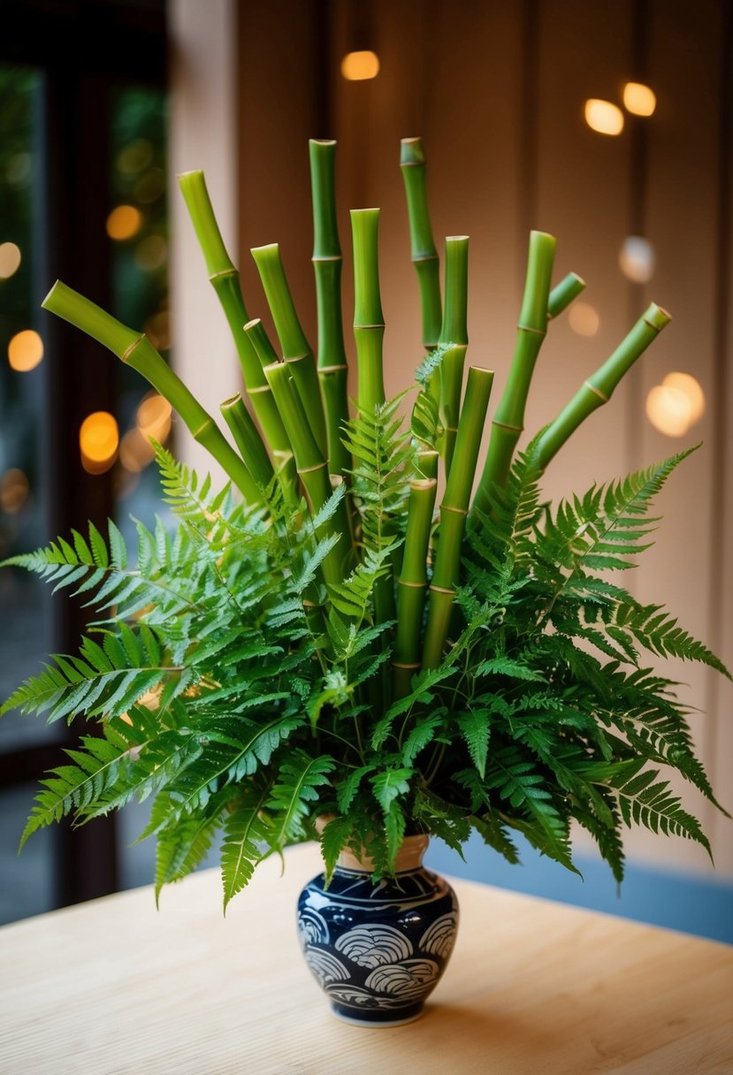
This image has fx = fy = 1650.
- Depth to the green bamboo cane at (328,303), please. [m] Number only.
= 1.37
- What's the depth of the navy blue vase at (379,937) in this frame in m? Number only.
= 1.30
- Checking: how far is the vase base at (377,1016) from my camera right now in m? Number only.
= 1.35
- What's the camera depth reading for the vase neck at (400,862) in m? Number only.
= 1.33
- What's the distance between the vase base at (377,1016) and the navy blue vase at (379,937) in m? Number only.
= 0.10
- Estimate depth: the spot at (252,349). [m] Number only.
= 1.36
